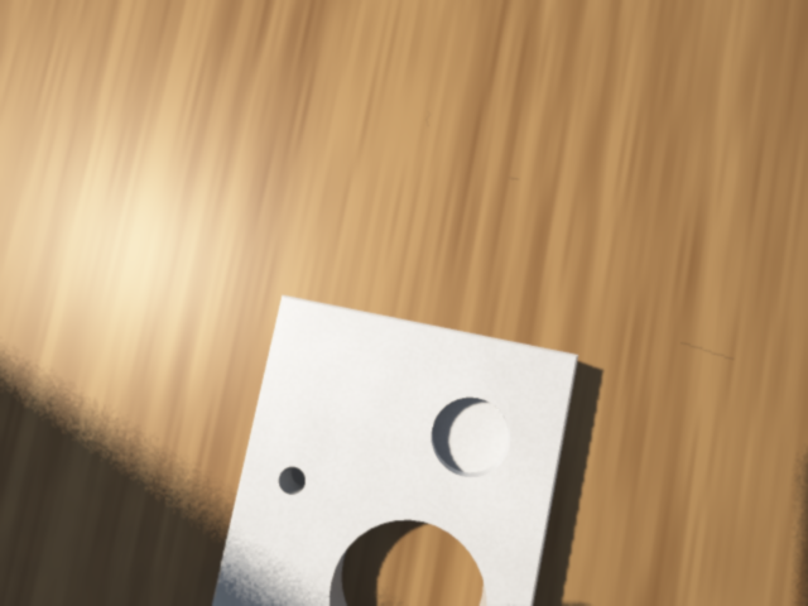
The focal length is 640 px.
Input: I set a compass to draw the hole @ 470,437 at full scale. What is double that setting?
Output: 1.6 centimeters
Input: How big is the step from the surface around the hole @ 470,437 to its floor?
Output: 0.6 centimeters
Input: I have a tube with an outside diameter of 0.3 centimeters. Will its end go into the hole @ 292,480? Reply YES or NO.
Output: YES
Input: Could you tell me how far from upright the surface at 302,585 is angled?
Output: 90 deg
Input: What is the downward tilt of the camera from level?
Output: 82 deg
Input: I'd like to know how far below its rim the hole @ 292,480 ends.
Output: 1.0 centimeters
